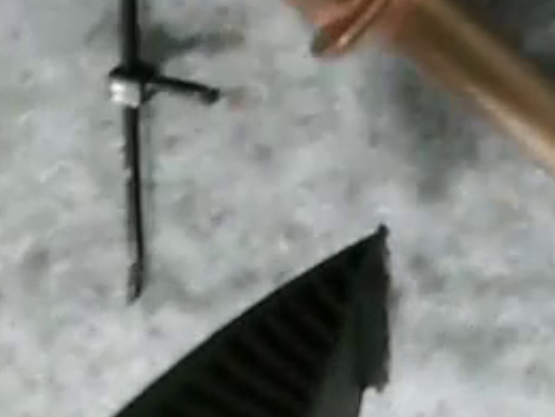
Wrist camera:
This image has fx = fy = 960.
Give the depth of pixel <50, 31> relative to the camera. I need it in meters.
0.127
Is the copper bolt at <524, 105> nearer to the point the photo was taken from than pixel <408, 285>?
yes
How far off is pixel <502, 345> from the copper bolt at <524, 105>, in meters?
0.039
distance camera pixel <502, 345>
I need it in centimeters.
13.3
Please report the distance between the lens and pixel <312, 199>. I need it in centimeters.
12.9
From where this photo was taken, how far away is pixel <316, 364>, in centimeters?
10.8
